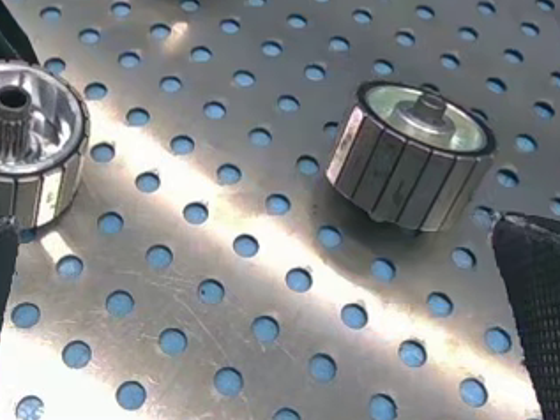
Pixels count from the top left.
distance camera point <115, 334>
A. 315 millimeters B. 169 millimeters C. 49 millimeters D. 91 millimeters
B
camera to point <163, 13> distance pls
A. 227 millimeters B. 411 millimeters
A
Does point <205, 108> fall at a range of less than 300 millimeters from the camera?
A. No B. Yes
B
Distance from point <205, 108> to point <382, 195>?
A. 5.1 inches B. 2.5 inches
B
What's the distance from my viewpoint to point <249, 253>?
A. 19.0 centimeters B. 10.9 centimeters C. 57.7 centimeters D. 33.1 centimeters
A
